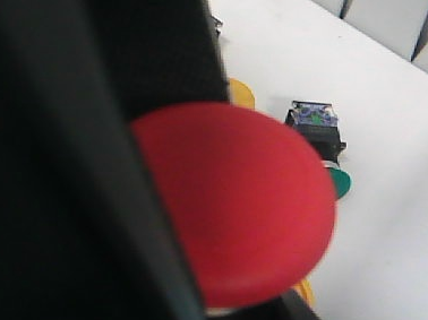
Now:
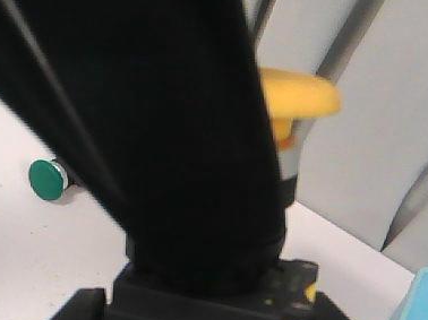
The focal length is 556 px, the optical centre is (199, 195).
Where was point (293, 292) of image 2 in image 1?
moved
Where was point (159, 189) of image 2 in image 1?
moved
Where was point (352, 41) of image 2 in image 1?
out of view
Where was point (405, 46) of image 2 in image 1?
out of view
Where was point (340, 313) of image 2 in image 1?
on the gripper
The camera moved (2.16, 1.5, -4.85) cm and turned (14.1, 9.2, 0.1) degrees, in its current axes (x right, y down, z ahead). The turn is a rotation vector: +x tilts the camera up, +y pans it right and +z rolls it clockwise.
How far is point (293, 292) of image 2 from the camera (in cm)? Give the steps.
Same point in image 1: it moved, so can't triangulate
Estimated depth: about 10.8 cm
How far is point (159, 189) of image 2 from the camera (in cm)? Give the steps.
Same point in image 1: it moved, so can't triangulate
Estimated depth: about 8.0 cm
